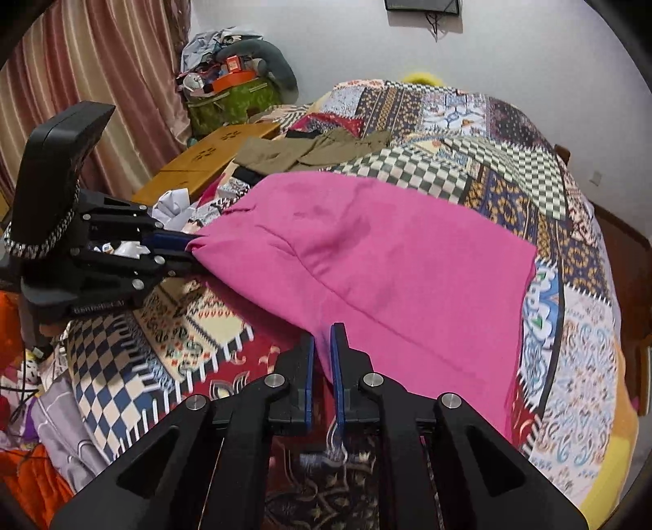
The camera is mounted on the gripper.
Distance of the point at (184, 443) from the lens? The point at (184, 443) sits 0.048 m from the camera.
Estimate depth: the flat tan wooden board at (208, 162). Relative to the camera, the flat tan wooden board at (208, 162) sits at a depth of 0.665 m.
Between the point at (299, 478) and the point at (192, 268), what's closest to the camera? From the camera's viewpoint, the closer of the point at (299, 478) and the point at (192, 268) is the point at (299, 478).
